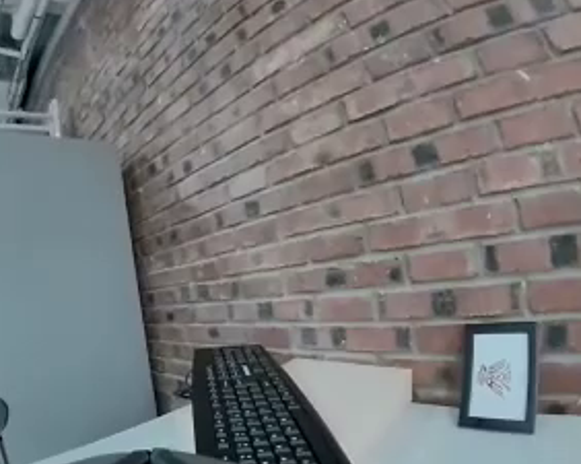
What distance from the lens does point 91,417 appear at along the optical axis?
0.641m

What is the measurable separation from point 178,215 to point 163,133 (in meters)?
0.269

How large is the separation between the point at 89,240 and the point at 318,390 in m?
0.720

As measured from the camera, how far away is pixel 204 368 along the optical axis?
46.9 centimetres

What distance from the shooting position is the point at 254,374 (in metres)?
0.461

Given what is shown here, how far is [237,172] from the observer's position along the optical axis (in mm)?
765

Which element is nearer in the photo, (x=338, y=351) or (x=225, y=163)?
(x=338, y=351)

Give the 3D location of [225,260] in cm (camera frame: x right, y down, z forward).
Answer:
(-15.9, 7.1, 78.4)

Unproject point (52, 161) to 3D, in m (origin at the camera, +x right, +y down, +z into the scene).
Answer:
(-0.642, -0.235, 0.714)

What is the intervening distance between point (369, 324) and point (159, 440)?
1.415 ft

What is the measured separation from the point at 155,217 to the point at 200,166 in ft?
0.815

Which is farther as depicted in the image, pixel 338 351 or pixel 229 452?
pixel 338 351

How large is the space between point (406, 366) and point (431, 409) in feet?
0.281

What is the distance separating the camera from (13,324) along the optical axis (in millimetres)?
525

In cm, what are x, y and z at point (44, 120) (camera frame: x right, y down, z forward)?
(-111.0, -61.3, 118.3)

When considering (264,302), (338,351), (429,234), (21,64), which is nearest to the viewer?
(429,234)

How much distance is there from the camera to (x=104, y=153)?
870 mm

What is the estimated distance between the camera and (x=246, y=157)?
75.1cm

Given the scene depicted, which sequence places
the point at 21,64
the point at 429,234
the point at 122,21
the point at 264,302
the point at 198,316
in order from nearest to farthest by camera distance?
the point at 429,234 < the point at 264,302 < the point at 198,316 < the point at 122,21 < the point at 21,64

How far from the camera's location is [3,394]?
1.489 ft

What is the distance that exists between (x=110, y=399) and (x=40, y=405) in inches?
8.51

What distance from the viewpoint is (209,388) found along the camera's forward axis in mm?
399

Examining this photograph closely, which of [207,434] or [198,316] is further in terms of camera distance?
[198,316]
